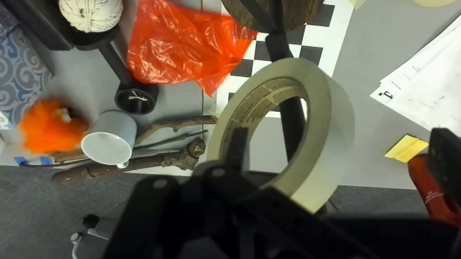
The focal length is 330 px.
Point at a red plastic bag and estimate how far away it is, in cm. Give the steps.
Position in the image: (189, 44)
Endpoints: (131, 34), (238, 63)
Span in the image = sqrt((238 - 131)^2 + (63 - 34)^2) = 111 px
Physical span ≈ 18.3 cm
Distance = focal length * physical span / span in the image = 330 * 18.3 / 111 = 54.4 cm
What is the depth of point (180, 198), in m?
0.110
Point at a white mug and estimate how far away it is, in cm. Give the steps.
Position in the image: (108, 140)
Endpoints: (102, 163), (116, 111)
Span in the image = sqrt((116 - 102)^2 + (163 - 111)^2) = 54 px
Physical span ≈ 10.8 cm
Distance = focal length * physical span / span in the image = 330 * 10.8 / 54 = 66.0 cm
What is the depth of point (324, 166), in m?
0.181
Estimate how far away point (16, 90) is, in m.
0.528
